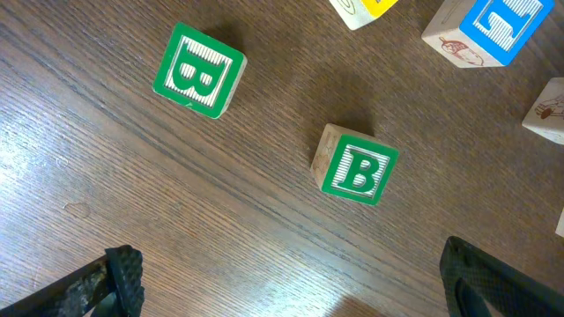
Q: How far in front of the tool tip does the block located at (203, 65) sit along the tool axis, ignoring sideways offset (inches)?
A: Something like 2.1 in.
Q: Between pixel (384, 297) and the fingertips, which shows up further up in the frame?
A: In the frame, the fingertips appear further up.
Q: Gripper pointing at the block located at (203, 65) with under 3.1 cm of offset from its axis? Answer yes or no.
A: No
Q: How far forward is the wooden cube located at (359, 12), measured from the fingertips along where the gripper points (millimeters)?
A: Approx. 72 mm.
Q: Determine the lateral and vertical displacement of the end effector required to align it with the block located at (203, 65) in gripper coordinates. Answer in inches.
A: Shift 1.3 in left and 2.2 in up.
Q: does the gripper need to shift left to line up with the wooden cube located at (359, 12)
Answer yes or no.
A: No
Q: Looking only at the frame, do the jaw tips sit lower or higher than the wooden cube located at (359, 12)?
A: The jaw tips are lower in the frame.
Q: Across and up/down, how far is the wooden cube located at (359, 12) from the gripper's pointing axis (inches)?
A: It's 1.4 in right and 3.0 in up.
